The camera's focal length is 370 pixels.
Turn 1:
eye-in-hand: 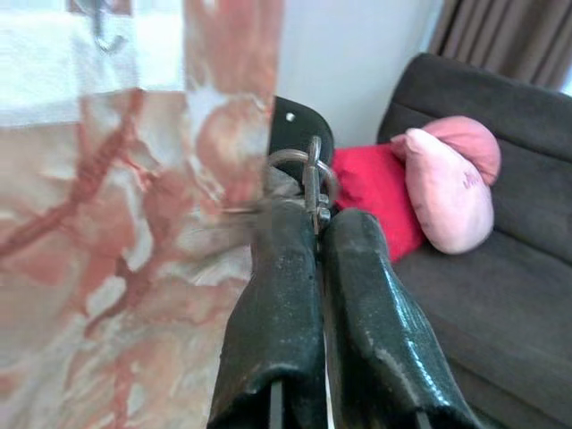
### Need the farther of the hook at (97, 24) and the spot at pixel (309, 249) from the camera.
Looks like the hook at (97, 24).

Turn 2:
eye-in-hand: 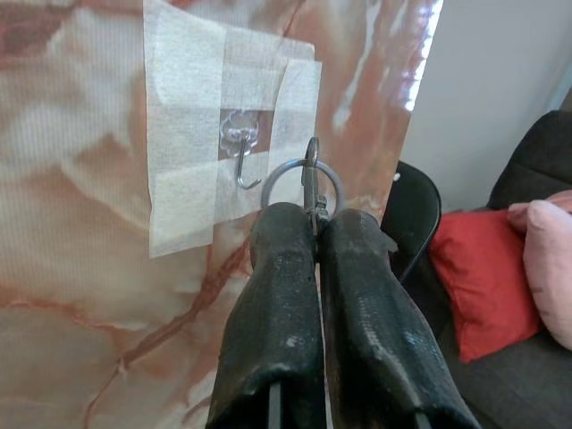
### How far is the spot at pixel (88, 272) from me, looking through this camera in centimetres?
Approximately 13.9 centimeters.

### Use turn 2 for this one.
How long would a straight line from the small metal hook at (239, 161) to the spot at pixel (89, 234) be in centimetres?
Around 6.9 centimeters.

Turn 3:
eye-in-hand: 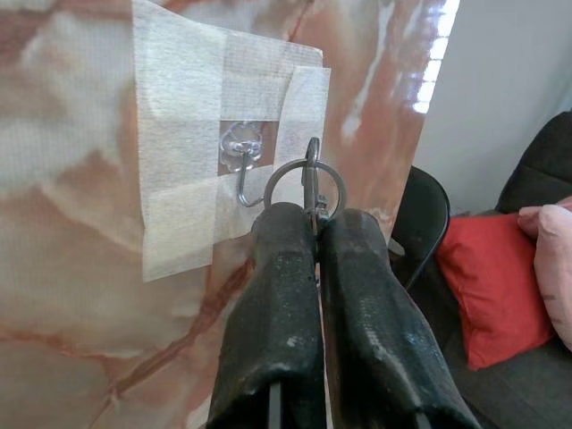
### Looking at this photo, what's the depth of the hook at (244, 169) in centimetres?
The camera is 15.2 centimeters from the hook at (244, 169).

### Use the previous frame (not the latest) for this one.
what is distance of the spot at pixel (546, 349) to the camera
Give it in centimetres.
Around 84.2 centimeters.

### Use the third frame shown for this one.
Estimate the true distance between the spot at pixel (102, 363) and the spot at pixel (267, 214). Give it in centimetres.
Approximately 10.0 centimeters.

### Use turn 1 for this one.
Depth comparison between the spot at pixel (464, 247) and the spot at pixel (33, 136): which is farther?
the spot at pixel (464, 247)

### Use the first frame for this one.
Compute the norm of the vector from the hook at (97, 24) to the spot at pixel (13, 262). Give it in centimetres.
roughly 11.0 centimeters

